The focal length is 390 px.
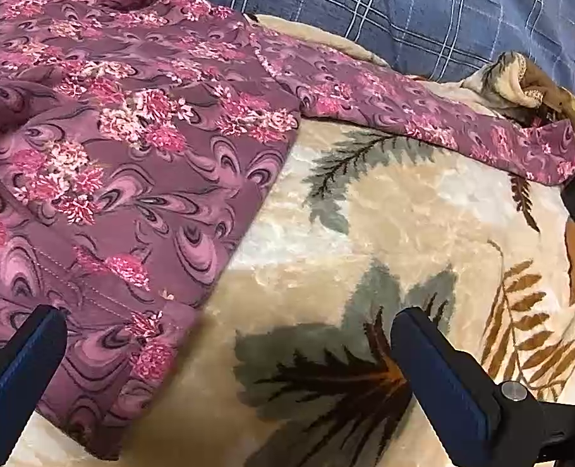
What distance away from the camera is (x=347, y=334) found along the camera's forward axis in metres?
0.209

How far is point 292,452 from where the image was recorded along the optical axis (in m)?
0.175

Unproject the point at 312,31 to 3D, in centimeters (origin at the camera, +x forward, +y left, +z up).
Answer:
(44.0, -3.8, 25.0)

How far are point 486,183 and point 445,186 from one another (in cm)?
6.9

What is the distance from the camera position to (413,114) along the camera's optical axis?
0.353 m

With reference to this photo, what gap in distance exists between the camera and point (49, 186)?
0.189 metres

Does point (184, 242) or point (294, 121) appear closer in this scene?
point (184, 242)

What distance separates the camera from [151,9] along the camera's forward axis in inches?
14.34

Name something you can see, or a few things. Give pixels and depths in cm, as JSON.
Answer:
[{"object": "bare blanket", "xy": [377, 218], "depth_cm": 25.4}]

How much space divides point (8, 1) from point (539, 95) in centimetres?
69.5

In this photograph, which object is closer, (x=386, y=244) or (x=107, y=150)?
(x=107, y=150)

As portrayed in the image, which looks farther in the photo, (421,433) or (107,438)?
(421,433)

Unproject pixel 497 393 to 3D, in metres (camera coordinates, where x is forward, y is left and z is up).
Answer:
(0.074, -0.049, -0.037)

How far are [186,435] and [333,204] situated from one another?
0.163 meters

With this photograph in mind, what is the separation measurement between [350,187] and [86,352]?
7.71 inches

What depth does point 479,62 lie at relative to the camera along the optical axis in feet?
1.616

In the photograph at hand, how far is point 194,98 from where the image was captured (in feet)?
0.826

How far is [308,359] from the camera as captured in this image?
0.197m
